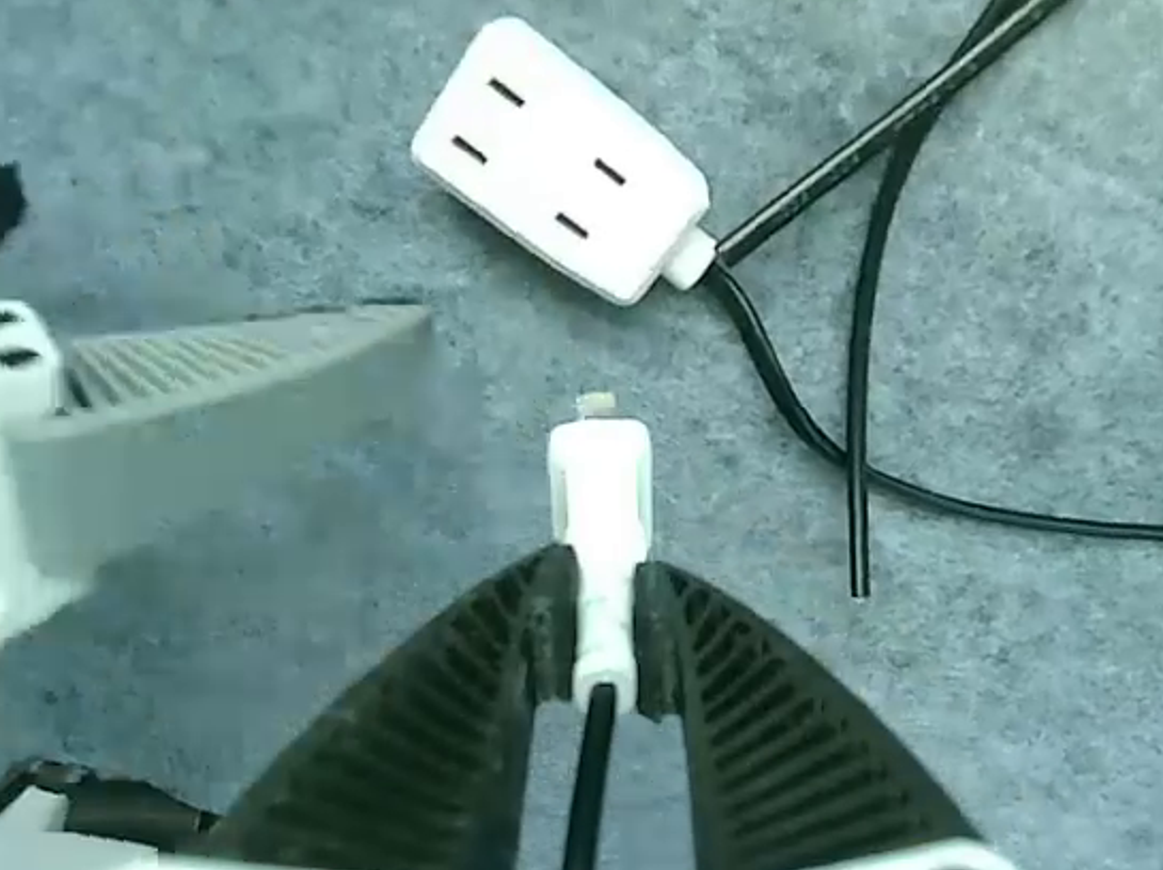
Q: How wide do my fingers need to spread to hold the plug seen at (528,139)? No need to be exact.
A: 3 centimetres
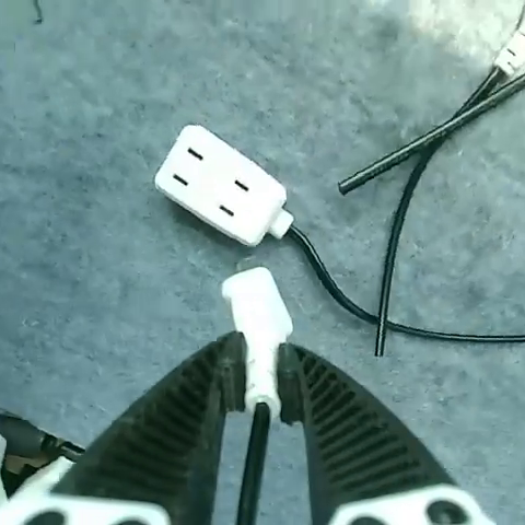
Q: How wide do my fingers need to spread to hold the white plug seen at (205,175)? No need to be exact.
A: 3 centimetres
